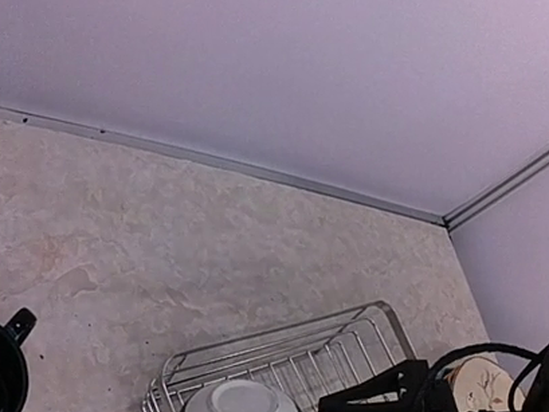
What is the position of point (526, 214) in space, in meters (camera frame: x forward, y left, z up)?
(0.918, -0.538, -0.010)

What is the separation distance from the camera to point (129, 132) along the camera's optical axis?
0.607 meters

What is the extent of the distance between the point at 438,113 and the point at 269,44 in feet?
1.056

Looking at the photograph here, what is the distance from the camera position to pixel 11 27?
1.401 ft

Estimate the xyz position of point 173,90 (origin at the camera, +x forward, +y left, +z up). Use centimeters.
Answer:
(57.0, 12.5, 14.3)

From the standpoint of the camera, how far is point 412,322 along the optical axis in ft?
2.401

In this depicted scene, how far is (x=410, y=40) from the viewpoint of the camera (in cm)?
57.5

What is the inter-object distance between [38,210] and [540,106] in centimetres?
79.9

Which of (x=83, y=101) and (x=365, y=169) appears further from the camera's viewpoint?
(x=365, y=169)

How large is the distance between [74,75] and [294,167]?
378 millimetres

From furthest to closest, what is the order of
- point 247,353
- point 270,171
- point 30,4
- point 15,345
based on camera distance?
point 270,171
point 247,353
point 30,4
point 15,345

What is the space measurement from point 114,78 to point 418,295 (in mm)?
589

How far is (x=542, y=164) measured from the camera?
891mm

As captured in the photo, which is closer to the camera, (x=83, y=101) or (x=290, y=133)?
(x=83, y=101)

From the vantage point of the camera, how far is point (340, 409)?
320mm

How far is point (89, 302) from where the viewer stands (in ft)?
1.438

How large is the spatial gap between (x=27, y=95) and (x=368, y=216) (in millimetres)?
579

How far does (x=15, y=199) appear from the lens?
0.446 m

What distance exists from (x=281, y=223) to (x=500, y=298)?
566 mm

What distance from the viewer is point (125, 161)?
563 millimetres

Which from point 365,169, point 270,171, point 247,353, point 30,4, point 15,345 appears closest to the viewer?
point 15,345

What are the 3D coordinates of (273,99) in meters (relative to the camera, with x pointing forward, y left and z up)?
(0.624, 0.003, 0.141)

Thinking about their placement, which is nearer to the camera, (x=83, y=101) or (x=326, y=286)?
(x=83, y=101)
